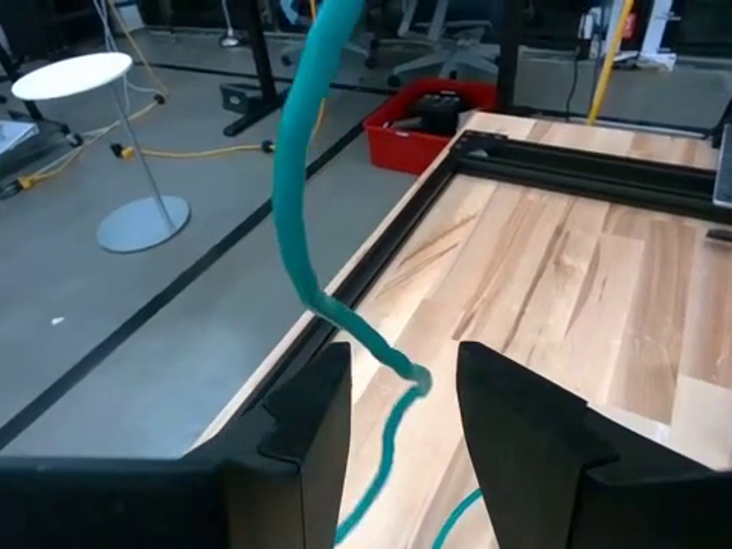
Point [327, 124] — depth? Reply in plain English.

Point [327, 124] is at a depth of 266.4 cm.

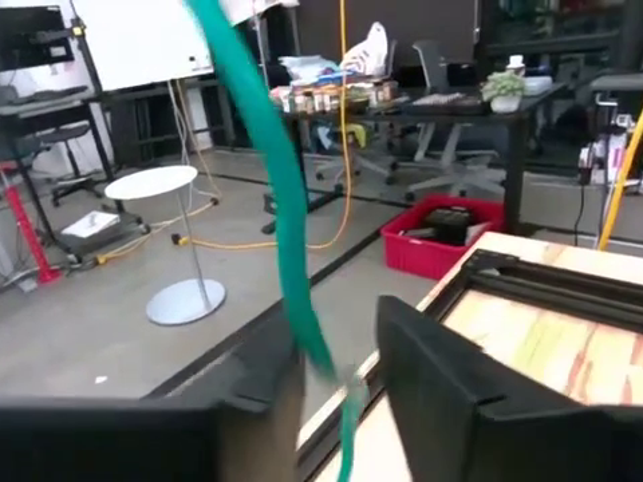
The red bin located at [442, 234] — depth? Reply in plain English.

The red bin located at [442, 234] is at a depth of 226.4 cm.

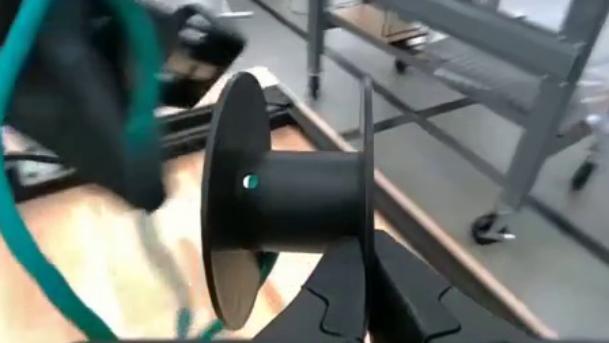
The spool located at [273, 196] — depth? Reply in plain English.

The spool located at [273, 196] is at a depth of 12.0 cm.

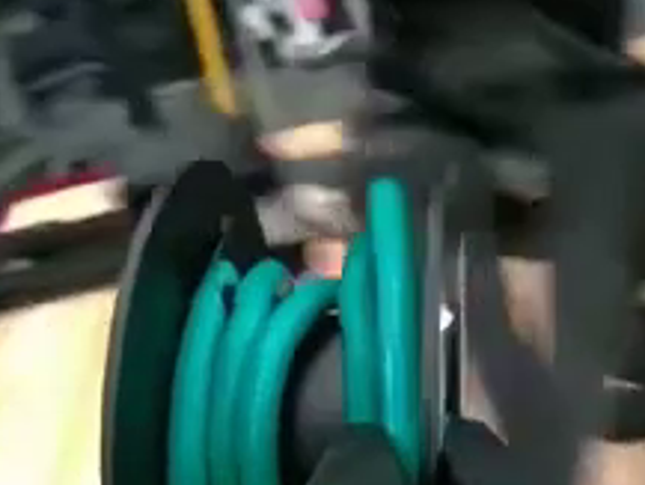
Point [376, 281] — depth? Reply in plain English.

Point [376, 281] is at a depth of 10.6 cm.

